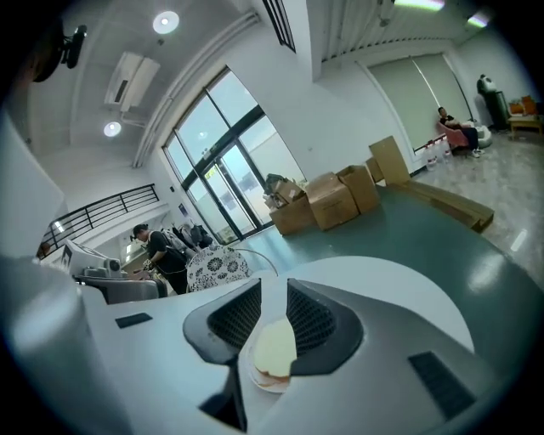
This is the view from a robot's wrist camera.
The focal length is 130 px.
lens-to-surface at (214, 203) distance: 3.6m
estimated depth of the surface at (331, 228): 1.7m
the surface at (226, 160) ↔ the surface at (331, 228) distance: 3.0m
